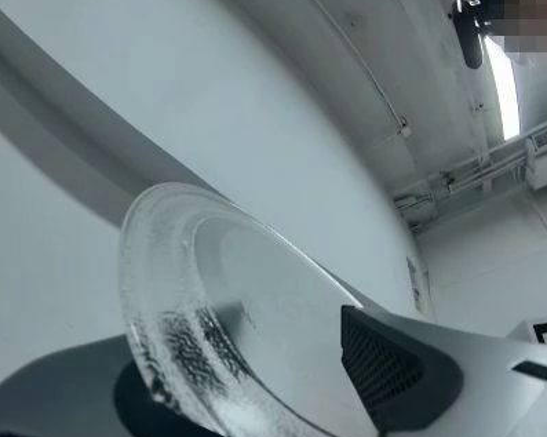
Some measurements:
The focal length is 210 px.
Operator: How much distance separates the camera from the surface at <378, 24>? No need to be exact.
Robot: Around 125 cm.
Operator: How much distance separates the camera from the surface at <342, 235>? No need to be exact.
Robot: Around 95 cm.
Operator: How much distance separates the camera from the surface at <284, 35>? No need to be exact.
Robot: Around 137 cm.
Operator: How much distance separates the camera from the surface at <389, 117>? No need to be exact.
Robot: Around 170 cm.
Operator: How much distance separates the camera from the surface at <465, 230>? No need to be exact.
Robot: Around 219 cm.
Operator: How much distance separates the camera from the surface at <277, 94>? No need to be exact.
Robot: Around 103 cm.
